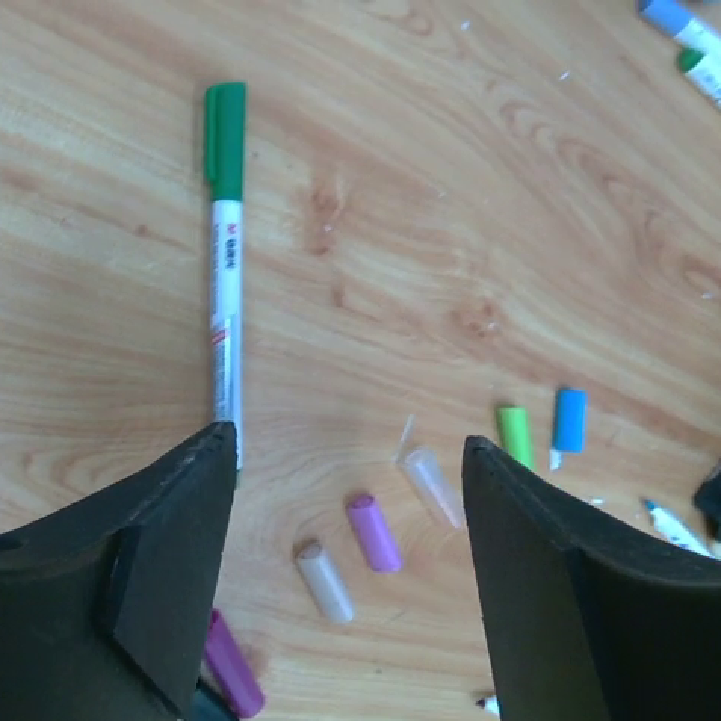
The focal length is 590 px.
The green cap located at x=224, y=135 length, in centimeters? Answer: roughly 3.9 centimetres
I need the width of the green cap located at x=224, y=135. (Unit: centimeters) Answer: roughly 1.3 centimetres
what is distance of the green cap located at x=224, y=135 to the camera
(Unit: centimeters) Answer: roughly 20.0 centimetres
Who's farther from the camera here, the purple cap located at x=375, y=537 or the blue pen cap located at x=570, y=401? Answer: the blue pen cap
